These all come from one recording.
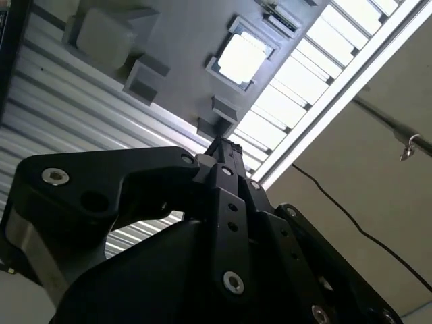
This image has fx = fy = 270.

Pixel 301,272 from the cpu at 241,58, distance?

About 256 mm

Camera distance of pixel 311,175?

About 1387 mm

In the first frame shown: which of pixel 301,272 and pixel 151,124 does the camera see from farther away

Pixel 151,124

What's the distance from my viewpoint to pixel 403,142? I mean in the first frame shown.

About 479 mm

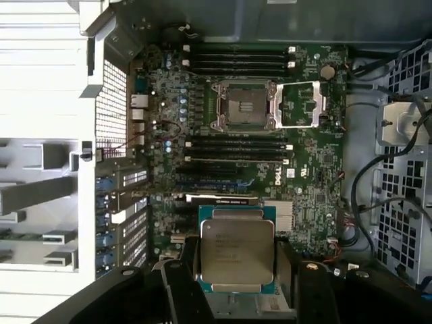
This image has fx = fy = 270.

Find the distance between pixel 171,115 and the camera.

About 394 mm

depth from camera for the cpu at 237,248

About 157 mm

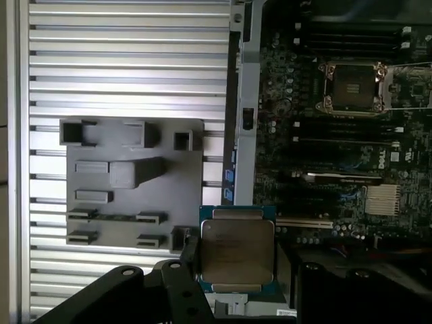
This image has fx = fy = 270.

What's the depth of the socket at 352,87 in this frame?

About 380 mm

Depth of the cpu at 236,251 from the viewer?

About 156 mm

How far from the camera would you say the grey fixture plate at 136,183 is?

About 284 mm

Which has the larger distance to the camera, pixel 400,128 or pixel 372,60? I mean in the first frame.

Pixel 400,128

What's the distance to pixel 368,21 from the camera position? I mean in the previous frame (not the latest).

About 316 mm

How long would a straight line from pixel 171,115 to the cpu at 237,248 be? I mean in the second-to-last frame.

About 279 mm

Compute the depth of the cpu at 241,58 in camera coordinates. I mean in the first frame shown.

About 289 mm

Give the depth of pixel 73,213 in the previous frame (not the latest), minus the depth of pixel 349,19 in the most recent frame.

61 mm

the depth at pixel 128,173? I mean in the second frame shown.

About 321 mm

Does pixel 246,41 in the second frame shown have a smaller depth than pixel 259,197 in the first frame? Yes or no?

No

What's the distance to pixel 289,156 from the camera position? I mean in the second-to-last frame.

About 388 mm

